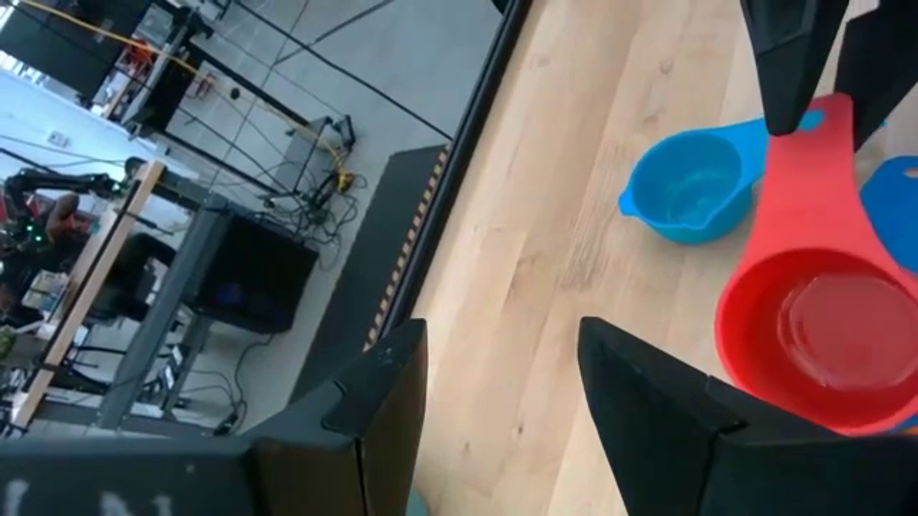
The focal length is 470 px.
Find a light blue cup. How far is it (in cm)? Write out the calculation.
Location: (686, 194)
Edge pixels: (687, 131), (705, 241)
Size in the image = sqrt((705 - 687)^2 + (241 - 131)^2) = 111 px
Actual size ≈ 7.5 cm
Depth = focal length * actual size / size in the image = 470 * 7.5 / 111 = 31.8 cm
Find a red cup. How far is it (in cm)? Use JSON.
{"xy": [818, 308], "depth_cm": 19.8}
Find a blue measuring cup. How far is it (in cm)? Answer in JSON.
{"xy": [891, 188], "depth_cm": 21.2}
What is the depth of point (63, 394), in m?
2.488
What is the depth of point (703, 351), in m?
0.285
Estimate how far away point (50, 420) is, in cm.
219.9
